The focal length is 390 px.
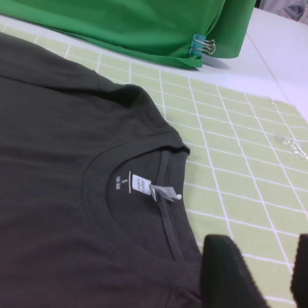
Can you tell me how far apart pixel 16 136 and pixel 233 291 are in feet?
1.087

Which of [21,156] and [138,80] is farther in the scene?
[138,80]

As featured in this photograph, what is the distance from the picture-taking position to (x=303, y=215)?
42.0cm

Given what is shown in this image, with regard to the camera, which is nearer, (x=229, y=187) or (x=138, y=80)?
(x=229, y=187)

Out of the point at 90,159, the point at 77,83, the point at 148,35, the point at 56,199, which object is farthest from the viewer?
the point at 148,35

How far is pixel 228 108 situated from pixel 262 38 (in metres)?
0.476

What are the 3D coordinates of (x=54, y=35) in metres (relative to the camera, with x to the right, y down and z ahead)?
(-0.154, -0.184, 0.598)

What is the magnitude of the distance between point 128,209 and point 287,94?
469 mm

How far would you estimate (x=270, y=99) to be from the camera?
0.663m

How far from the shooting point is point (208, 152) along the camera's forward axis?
0.464m

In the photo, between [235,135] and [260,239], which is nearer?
[260,239]

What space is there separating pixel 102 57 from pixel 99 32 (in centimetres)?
6.8

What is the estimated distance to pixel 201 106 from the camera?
1.838ft

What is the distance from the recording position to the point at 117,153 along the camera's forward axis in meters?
0.402

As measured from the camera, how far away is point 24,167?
343mm

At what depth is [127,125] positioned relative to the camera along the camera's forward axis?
17.86 inches

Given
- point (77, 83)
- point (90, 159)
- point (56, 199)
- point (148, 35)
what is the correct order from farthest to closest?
1. point (148, 35)
2. point (77, 83)
3. point (90, 159)
4. point (56, 199)

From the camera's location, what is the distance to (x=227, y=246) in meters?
0.101

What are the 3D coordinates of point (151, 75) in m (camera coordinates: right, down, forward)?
(-0.004, -0.119, 0.592)

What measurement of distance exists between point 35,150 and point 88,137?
6.5 centimetres

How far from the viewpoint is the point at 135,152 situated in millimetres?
412

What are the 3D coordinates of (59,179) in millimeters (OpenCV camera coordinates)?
(-86, 23, 347)

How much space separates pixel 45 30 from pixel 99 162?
0.320 meters
